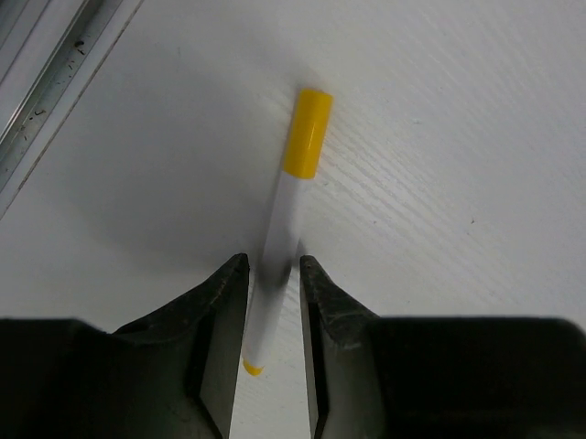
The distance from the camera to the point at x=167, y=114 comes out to 12.9cm.
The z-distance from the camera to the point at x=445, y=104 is 13.7cm.
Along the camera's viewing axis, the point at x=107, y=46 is 12.0cm out.
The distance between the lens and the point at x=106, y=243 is 14.3cm.
